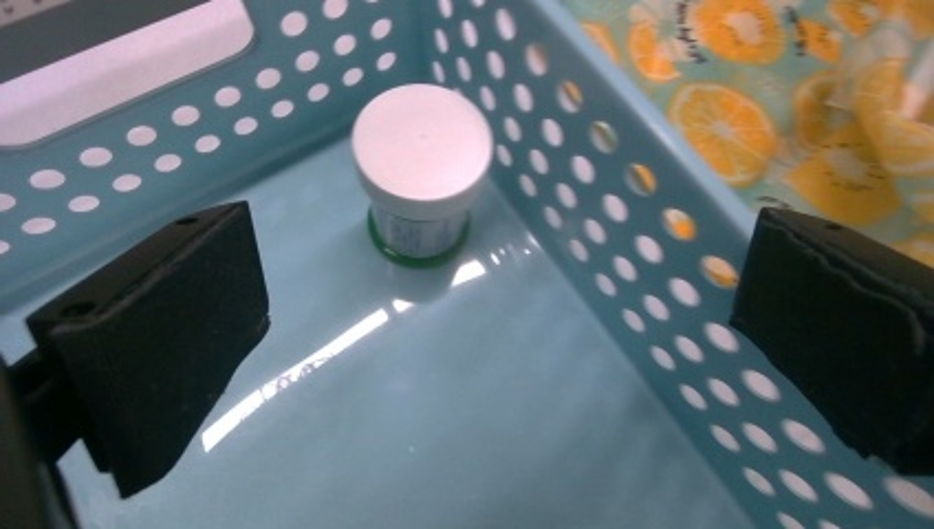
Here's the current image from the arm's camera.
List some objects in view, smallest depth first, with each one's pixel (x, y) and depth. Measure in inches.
white lidded container: [424, 153], 5.3 in
blue plastic basket: [580, 364], 6.8 in
orange print tablecloth: [824, 109], 8.6 in

